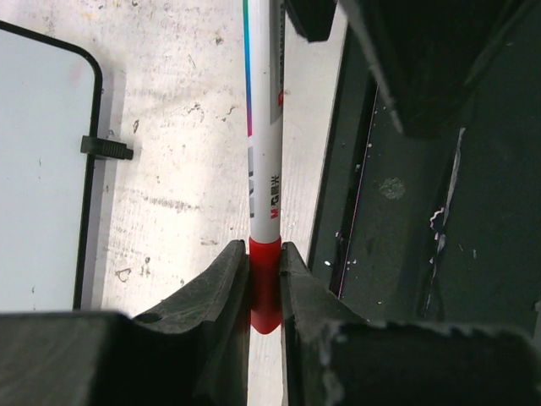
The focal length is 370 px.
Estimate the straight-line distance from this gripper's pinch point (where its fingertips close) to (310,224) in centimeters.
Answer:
12.9

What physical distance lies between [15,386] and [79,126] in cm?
28.1

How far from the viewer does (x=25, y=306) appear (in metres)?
0.259

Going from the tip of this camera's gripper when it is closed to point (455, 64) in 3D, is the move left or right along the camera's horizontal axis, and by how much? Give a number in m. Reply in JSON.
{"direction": "right", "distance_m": 0.043}

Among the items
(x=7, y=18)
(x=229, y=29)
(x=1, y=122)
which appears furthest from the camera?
(x=7, y=18)

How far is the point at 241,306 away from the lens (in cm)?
10.3

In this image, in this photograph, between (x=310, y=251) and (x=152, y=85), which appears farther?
(x=152, y=85)

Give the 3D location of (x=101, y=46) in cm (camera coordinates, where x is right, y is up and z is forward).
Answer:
(-14.2, 13.1, 31.0)

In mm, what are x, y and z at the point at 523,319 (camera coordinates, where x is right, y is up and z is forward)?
(174, -80, 244)

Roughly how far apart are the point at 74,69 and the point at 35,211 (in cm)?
10.6

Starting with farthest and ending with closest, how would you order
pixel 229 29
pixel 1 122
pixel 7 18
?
pixel 7 18, pixel 229 29, pixel 1 122

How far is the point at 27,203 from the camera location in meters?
0.255

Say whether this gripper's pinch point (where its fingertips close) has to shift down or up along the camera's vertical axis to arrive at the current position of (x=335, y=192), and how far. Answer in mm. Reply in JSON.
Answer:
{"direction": "up", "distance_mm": 27}

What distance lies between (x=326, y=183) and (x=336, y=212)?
0.92 inches

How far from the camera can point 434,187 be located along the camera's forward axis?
0.845ft

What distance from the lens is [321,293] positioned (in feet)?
0.292

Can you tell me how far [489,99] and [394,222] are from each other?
107mm

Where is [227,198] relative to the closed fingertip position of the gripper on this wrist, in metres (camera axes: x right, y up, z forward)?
(-0.031, 0.022, 0.137)

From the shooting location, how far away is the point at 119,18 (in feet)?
1.007

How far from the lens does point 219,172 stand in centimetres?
28.8

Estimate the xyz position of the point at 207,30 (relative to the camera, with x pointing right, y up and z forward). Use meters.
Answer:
(-0.050, 0.137, 0.292)

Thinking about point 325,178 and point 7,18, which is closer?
point 325,178

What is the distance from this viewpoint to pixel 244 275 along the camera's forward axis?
11.4cm

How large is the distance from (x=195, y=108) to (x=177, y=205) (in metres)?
0.079

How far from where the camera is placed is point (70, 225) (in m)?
0.275

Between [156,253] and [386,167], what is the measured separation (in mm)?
191
